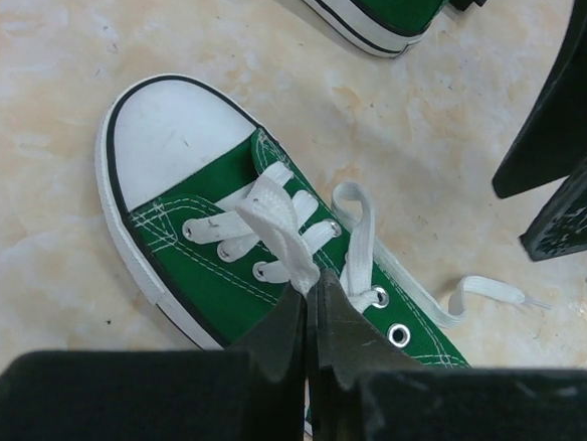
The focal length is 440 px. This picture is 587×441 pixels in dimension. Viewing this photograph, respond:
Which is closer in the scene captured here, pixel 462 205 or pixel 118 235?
pixel 118 235

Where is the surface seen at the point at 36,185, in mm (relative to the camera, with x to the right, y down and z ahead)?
(-120, -16, 209)

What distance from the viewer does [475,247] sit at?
275mm

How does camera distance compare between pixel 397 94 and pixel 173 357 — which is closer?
pixel 173 357

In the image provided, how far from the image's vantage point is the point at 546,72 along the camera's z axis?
360mm

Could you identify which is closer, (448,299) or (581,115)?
(581,115)

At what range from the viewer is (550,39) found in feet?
1.240

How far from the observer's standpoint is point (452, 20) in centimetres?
34.3

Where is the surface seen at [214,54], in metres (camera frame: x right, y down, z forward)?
(-0.047, -0.099, 0.263)

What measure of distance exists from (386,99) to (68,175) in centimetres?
19.9

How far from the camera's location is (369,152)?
10.80 inches

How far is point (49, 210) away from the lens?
20.7 centimetres

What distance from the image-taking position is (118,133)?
0.188 m

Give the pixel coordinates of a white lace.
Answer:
(283, 235)

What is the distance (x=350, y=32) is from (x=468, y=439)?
298 millimetres

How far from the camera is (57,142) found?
219mm

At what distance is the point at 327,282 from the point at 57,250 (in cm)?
13.7

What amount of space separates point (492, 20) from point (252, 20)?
214 millimetres
